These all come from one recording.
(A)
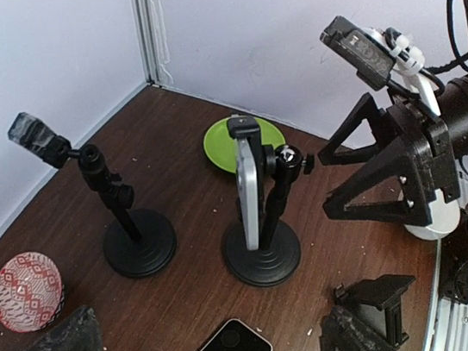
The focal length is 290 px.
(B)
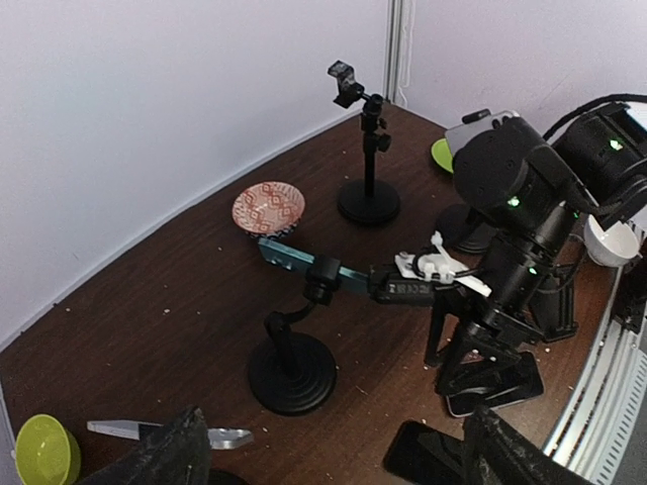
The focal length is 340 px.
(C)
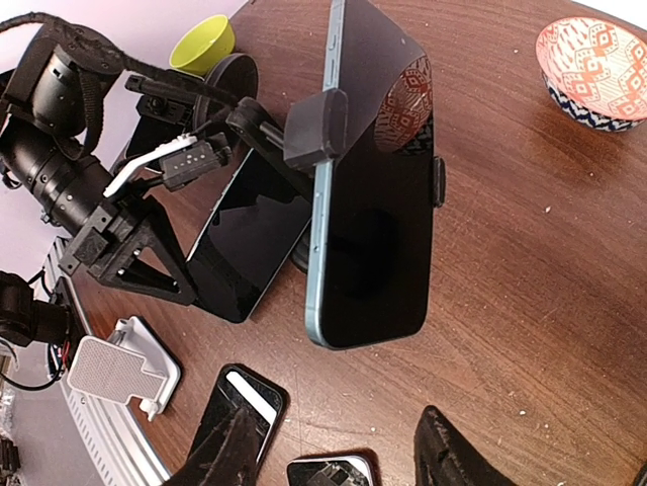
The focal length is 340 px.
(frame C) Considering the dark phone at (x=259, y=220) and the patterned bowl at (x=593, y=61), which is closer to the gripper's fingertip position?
The dark phone.
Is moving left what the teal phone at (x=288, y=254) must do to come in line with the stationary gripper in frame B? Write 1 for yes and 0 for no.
0
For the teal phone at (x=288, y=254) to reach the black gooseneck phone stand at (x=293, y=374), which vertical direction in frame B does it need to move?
Down.
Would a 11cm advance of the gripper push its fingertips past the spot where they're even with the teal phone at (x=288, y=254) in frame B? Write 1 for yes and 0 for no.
0
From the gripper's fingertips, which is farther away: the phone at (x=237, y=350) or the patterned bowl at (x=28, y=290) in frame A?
The patterned bowl.
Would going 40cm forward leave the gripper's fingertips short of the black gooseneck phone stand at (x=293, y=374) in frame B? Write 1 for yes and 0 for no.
0
